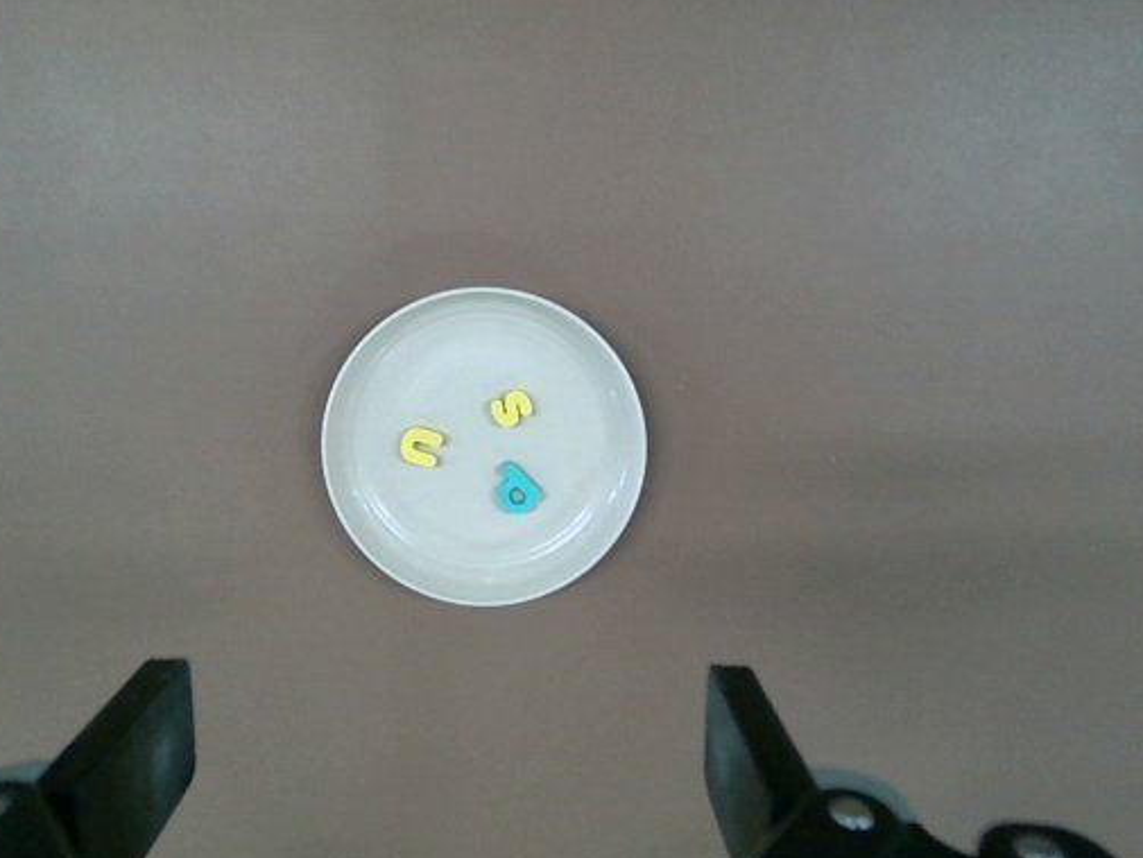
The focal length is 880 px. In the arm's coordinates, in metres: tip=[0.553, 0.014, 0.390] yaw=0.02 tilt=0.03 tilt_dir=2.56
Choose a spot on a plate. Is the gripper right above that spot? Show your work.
Plate: pixel (480, 417)
Where the gripper would land: (509, 401)
Error right in the picture ≈ -0.018 m
Error up in the picture ≈ -0.011 m
Picture right, in the arm's axes = (cos(yaw), sin(yaw)) = (cos(0.02), sin(0.02)) = (1.000, 0.020)
Picture up, in the arm's axes = (-sin(yaw), cos(yaw)) = (-0.020, 1.000)
Move = error right × picture right + error up × picture up = -0.018 × (1.000, 0.020) + (-0.011) × (-0.020, 1.000) = (-0.018, -0.011) m
Goal = tip + move = (0.553, 0.014) + (-0.018, -0.011) = (0.535, 0.003) m
Distance to move = √((-0.018)² + (-0.011)²) = 0.021 m
Lined up (within 0.02 m)? 0.021 ≥ 0.02, so no
